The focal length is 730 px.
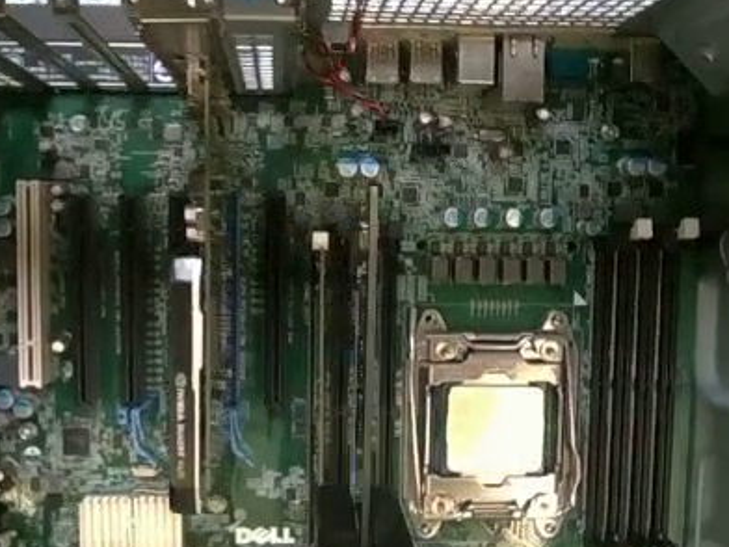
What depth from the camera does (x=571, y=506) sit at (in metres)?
0.33

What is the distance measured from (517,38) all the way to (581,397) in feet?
0.52

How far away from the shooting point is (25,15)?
0.20 meters

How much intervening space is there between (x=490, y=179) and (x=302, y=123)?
8.5 centimetres

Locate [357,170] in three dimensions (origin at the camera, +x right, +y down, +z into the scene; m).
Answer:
(-0.003, -0.044, 0.315)

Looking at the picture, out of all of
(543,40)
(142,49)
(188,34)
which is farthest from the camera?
(543,40)

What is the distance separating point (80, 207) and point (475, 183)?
0.550ft

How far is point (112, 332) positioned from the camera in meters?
0.31

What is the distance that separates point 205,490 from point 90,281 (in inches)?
4.26

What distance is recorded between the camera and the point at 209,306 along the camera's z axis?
9.71 inches

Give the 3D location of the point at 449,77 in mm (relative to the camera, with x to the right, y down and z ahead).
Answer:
(34, -81, 306)

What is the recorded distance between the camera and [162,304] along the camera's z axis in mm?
308

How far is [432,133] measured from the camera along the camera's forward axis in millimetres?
317

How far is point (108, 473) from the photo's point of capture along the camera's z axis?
31.0cm

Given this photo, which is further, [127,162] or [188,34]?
[127,162]

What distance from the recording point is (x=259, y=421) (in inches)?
12.50

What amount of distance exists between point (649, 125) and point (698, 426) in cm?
13.5

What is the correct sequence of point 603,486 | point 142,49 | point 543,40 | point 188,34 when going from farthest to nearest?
point 603,486
point 543,40
point 142,49
point 188,34

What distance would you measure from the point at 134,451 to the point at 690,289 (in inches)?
10.04

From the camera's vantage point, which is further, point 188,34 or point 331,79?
point 331,79

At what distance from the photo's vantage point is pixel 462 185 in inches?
12.67

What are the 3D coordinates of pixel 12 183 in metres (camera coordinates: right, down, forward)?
(-0.150, -0.038, 0.299)

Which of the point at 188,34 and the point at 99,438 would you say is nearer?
the point at 188,34
